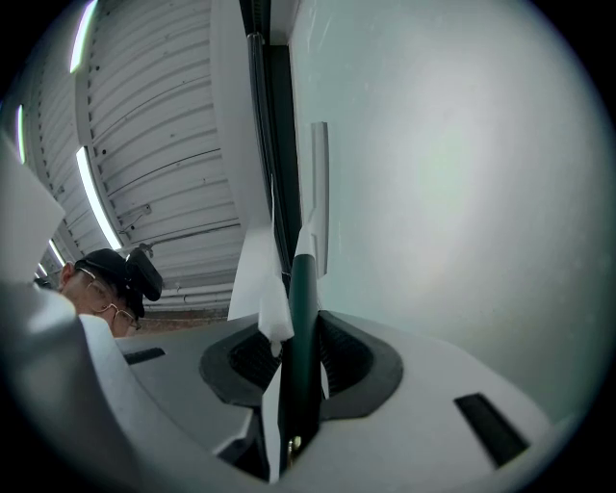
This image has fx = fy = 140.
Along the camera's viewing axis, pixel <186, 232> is 1.44 metres out.
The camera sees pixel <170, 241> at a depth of 1.44 metres.
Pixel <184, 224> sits 1.39 metres from the camera.
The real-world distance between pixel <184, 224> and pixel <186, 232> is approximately 0.10 metres.
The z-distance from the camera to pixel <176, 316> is 1.59 metres.
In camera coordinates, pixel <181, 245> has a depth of 1.51 metres.
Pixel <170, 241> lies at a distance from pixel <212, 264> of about 0.62 metres.
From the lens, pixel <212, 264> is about 1.75 metres away.
